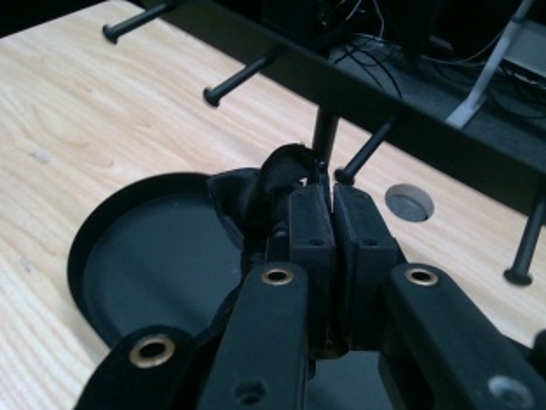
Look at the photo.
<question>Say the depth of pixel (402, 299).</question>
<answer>About 6.7 centimetres</answer>
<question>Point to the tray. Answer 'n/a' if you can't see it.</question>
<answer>(143, 257)</answer>
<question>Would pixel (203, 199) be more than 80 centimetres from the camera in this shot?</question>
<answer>No</answer>
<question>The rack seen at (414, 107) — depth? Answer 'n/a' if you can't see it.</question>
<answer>About 14.8 centimetres</answer>
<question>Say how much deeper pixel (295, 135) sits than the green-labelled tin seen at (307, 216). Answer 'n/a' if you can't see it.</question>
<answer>n/a</answer>
